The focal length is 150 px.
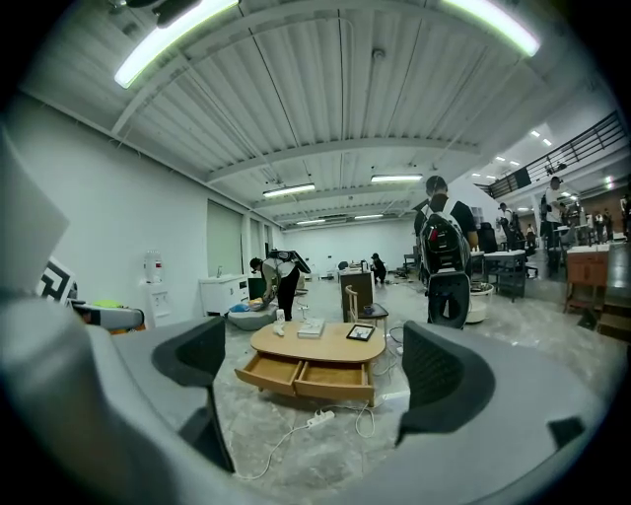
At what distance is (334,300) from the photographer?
11.584ft

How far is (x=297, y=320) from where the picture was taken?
2457 mm

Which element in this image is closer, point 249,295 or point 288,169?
point 288,169

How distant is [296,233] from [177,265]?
4.118 meters

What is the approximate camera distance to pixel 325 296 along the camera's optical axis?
3.998 meters

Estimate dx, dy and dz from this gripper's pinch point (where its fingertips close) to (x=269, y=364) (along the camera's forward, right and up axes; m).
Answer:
(0.742, -0.294, -0.742)

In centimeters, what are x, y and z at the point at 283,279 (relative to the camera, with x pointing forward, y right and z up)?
(229.1, -47.5, -48.8)

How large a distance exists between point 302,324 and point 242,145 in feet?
8.811

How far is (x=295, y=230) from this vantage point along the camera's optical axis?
568.1cm

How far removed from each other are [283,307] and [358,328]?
5.090 feet

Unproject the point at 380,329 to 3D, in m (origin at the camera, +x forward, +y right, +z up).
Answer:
(1.007, 0.511, -0.626)

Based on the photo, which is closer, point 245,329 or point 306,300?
point 245,329

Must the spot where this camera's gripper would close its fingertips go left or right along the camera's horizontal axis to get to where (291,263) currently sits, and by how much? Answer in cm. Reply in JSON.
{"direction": "left", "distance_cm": 34.1}

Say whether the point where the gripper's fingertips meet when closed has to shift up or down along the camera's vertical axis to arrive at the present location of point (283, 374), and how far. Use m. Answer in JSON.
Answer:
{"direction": "down", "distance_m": 0.735}

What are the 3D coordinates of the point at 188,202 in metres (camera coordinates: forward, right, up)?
(2.310, -2.407, 0.887)

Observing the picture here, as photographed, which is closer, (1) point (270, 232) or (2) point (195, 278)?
(2) point (195, 278)

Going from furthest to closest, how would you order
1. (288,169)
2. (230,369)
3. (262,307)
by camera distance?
(288,169) > (262,307) > (230,369)

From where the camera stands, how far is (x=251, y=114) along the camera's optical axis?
57.45 inches

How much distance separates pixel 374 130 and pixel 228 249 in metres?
4.187

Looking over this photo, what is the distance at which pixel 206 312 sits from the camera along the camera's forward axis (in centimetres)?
237.9

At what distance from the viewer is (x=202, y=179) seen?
2359 millimetres

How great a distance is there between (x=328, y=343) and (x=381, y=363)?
0.721m

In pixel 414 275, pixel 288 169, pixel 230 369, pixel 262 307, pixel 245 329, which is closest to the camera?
pixel 230 369

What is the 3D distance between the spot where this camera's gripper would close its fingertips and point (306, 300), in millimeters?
3847

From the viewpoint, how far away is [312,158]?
259.0 centimetres

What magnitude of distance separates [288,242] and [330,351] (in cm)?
508.9

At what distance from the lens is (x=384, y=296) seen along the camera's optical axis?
3.344 meters
